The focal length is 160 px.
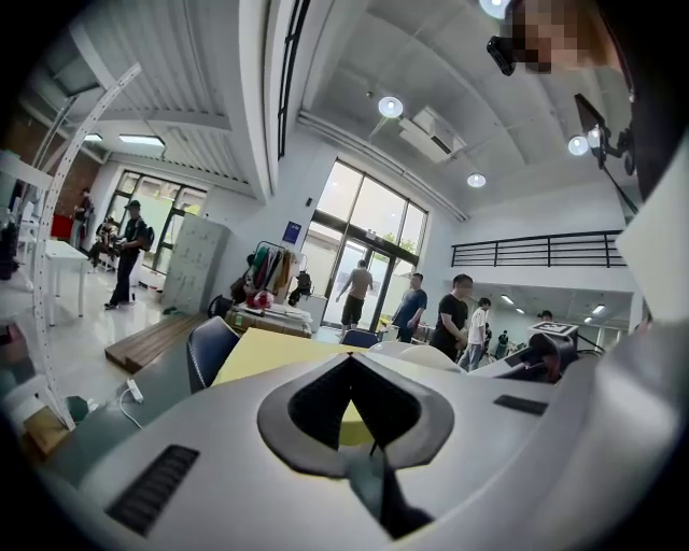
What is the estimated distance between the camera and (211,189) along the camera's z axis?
2717 mm

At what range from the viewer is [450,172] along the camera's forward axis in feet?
14.304

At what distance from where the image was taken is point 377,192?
4497 mm

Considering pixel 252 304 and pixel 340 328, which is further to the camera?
pixel 340 328

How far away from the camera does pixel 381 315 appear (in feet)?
14.887

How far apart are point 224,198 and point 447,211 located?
21.688 feet

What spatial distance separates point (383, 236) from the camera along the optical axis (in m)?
4.545

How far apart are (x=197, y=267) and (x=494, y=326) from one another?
822.3 cm

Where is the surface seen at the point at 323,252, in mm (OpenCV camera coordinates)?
(-573, -546, 3983)

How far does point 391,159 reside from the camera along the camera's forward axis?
12.321 ft

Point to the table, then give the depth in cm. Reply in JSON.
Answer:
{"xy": [269, 355], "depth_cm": 66.4}

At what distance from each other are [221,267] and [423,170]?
6.161 meters

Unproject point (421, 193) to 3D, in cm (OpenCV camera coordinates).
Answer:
(238.5, -260.2, 464.6)

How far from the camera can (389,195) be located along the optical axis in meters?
4.643

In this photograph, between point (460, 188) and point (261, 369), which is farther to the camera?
point (460, 188)

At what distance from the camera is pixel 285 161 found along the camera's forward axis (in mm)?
3283

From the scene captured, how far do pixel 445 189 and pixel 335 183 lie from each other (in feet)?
12.458

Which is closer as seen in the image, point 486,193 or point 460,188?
point 486,193
